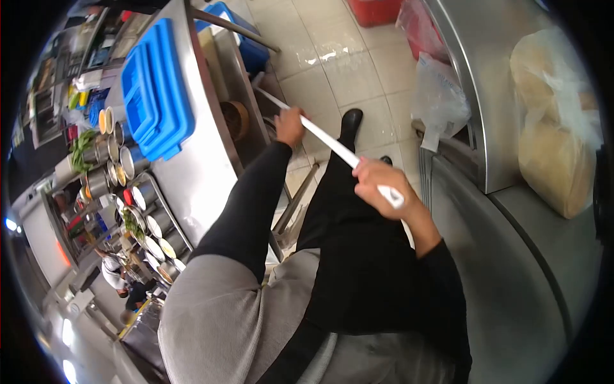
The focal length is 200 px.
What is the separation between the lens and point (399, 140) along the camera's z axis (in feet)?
3.69

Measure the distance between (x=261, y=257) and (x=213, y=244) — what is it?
0.209ft

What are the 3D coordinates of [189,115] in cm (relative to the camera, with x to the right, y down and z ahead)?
(-29.4, -19.7, 39.4)

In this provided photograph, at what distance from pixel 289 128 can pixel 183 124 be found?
28.1cm

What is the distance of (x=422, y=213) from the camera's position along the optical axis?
30.3cm

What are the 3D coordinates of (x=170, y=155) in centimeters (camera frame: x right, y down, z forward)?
(-41.7, -11.8, 48.3)

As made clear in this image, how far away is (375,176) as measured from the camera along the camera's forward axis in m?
0.30

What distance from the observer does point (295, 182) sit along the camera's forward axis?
138.1 cm

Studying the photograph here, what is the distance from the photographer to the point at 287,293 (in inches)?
7.32

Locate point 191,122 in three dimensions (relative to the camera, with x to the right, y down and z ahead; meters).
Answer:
(-0.292, -0.180, 0.407)

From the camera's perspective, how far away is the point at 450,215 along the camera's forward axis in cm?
54.7

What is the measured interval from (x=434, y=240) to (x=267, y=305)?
298 mm

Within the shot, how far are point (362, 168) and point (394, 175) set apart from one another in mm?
57

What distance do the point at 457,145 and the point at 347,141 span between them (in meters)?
0.70

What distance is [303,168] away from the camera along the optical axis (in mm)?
1358

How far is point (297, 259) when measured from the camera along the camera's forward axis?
31.0 cm

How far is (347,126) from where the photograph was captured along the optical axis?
110.4cm
